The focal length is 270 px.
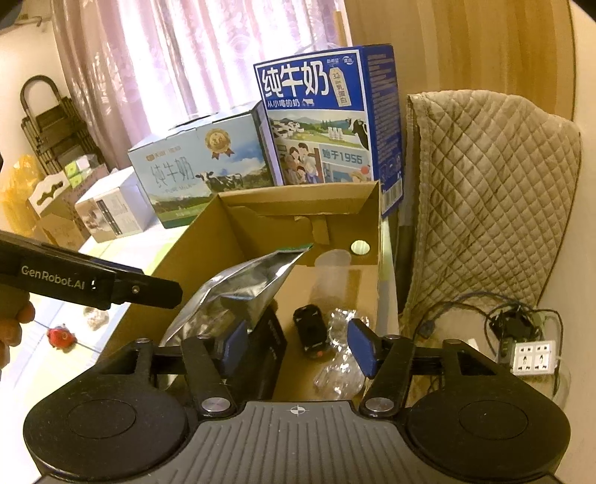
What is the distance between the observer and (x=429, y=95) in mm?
375

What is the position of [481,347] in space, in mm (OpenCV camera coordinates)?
(447, 218, 541)

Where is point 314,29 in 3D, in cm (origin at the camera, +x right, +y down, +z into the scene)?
(7.7, -99.6, 91.2)

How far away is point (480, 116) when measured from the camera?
0.368 meters

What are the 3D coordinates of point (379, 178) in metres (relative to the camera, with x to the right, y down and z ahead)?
(0.125, -0.120, 0.395)

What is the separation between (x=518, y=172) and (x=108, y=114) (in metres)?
2.083

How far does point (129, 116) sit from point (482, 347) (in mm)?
2026

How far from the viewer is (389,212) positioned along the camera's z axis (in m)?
0.459

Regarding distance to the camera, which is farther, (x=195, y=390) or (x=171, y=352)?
(x=171, y=352)

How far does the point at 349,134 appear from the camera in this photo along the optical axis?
0.373 metres

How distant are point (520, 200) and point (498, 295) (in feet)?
0.892

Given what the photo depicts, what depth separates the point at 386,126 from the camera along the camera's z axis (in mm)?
362

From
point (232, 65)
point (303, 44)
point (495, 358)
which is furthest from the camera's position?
point (232, 65)

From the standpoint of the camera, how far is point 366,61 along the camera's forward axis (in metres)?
0.280

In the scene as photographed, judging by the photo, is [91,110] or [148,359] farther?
[91,110]

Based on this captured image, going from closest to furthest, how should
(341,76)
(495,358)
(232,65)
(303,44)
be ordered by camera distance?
(341,76) → (495,358) → (303,44) → (232,65)

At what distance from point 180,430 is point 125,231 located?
0.687m

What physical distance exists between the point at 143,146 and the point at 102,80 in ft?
4.909

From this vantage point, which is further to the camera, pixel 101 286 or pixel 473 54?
pixel 473 54

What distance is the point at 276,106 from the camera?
1.417 ft

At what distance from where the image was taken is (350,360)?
0.228m

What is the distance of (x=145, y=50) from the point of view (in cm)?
104.6

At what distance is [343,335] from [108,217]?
622 millimetres
